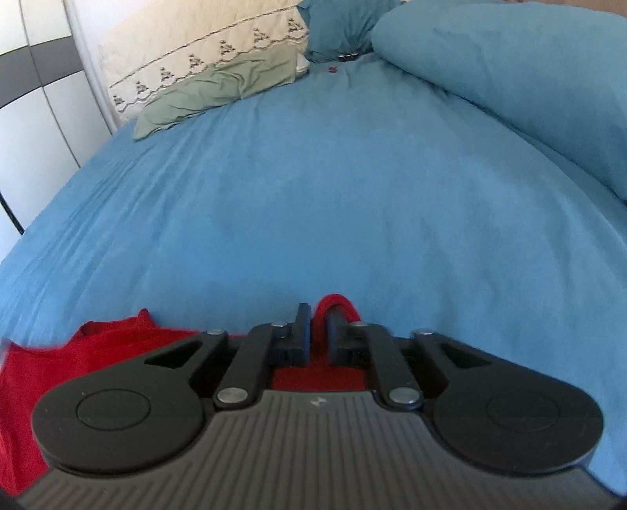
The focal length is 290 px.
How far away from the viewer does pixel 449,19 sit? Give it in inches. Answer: 12.9
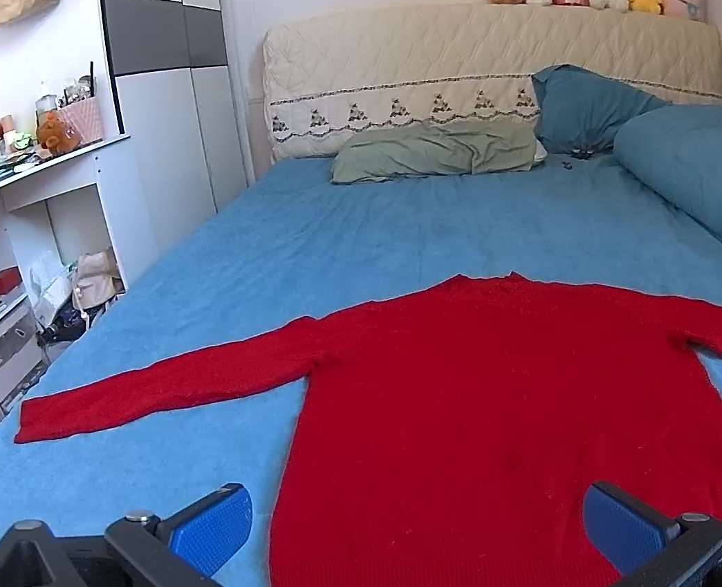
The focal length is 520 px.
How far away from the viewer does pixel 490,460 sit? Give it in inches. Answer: 15.7
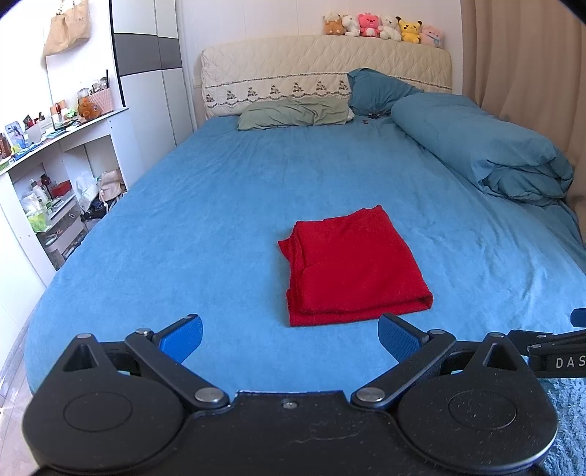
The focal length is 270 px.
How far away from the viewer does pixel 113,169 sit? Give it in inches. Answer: 41.8
